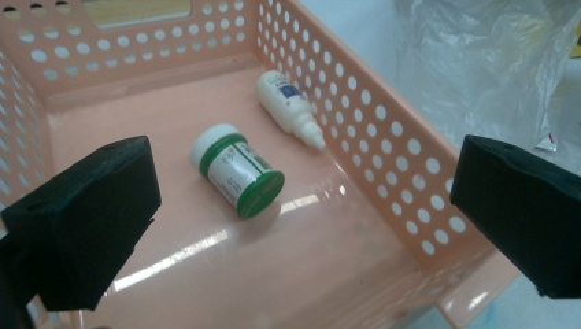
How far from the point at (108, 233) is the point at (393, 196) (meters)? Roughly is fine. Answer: 0.17
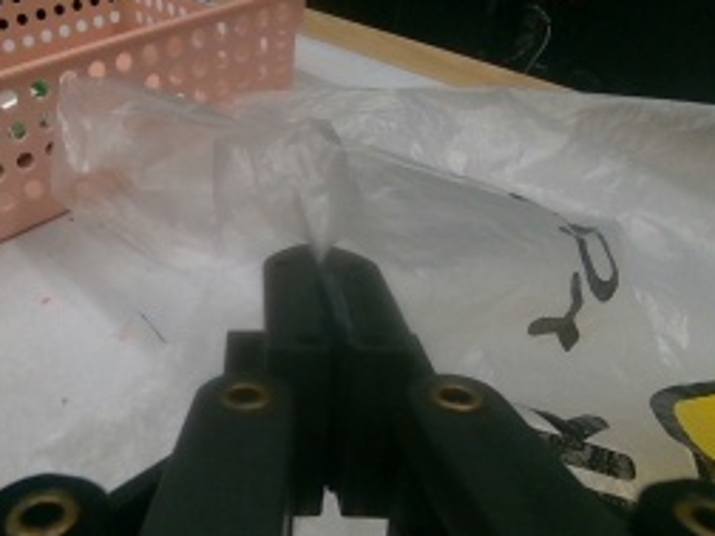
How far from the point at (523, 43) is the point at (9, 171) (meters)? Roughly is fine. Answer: 1.84
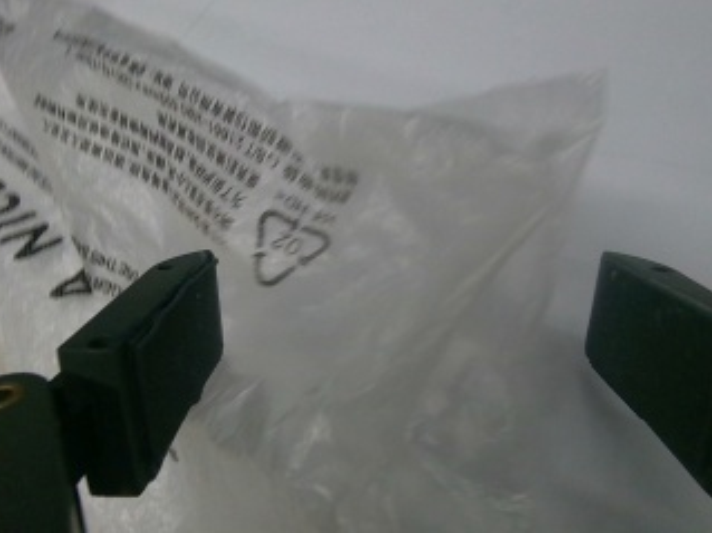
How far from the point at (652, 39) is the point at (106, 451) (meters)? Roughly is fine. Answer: 0.19
